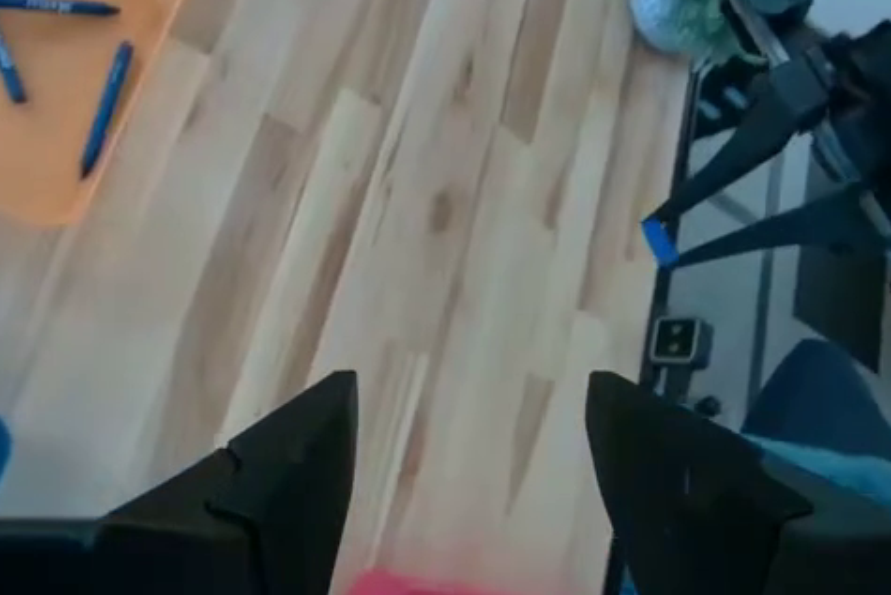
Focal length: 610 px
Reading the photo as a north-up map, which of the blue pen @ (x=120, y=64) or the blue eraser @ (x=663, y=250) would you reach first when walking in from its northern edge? the blue pen
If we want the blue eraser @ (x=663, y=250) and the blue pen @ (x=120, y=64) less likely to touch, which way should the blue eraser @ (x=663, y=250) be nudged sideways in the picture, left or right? right
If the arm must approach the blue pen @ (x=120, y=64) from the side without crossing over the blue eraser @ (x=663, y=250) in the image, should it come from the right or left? left
